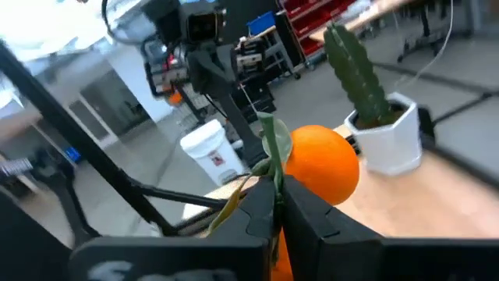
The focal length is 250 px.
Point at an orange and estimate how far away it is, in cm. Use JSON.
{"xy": [323, 161], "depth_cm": 11.8}
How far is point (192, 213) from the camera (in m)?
0.843
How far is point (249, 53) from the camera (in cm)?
39.5
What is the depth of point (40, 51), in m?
3.975
